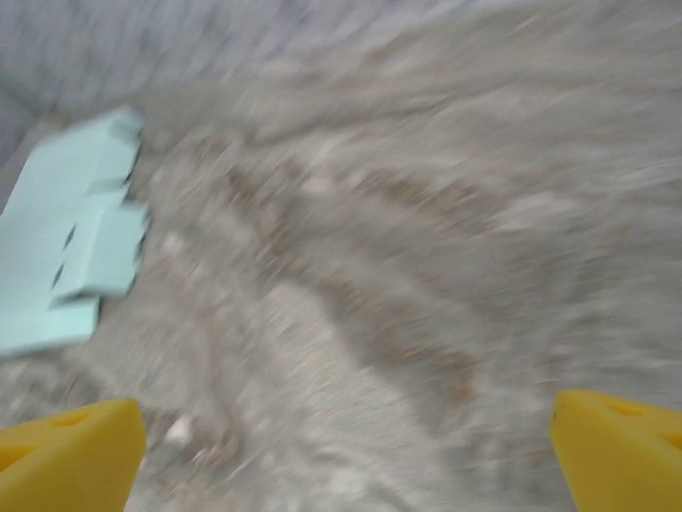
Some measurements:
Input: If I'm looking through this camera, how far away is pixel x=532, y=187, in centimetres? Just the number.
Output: 28.7
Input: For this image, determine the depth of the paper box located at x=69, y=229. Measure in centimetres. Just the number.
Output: 43.1
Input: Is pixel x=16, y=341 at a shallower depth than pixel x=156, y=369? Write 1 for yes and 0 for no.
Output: 0
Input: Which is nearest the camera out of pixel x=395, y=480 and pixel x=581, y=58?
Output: pixel x=395, y=480
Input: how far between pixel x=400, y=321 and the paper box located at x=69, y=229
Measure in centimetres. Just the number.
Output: 36.5
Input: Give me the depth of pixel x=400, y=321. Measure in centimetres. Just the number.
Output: 27.5
